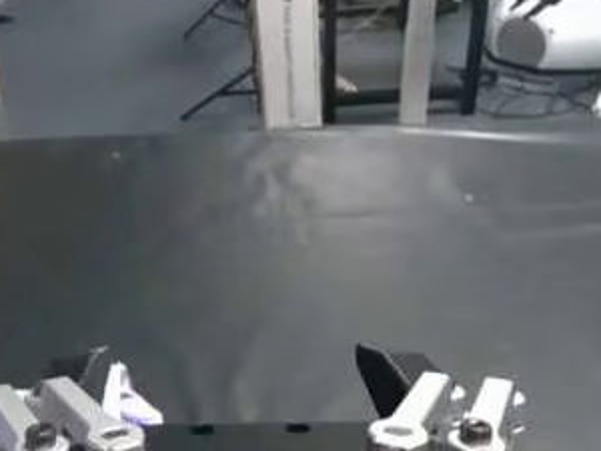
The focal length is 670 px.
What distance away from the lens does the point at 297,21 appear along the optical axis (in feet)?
4.287

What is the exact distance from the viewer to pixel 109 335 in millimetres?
354

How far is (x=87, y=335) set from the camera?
1.162ft

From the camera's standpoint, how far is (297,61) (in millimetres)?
1350
